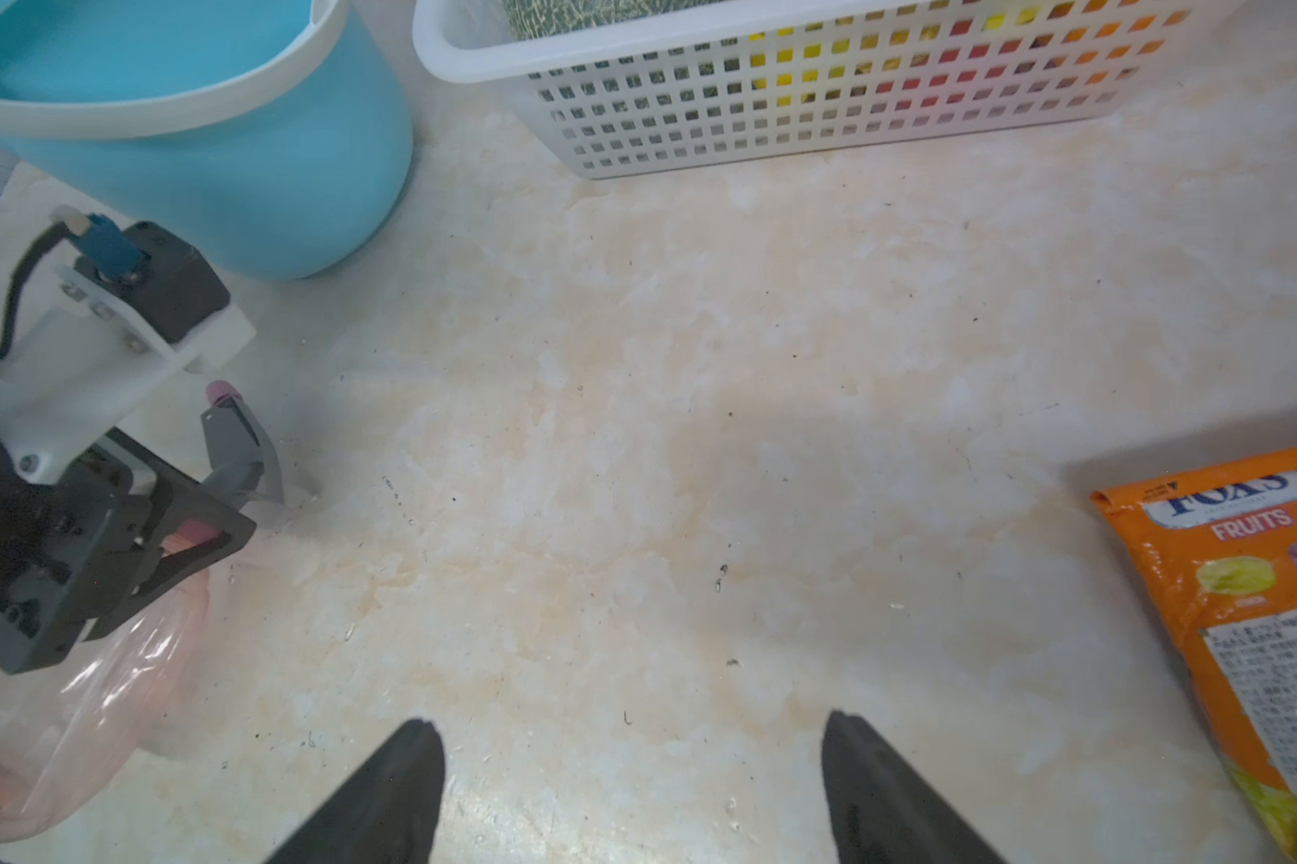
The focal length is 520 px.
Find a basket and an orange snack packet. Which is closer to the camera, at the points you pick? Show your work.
Basket: pixel (1021, 32), depth ~ 19.0 cm
Orange snack packet: pixel (1236, 542), depth ~ 16.7 cm
Comparison: 16.7 < 19.0
Closer to the camera: orange snack packet
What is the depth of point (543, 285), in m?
0.29
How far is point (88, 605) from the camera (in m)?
0.18
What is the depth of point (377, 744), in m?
0.25
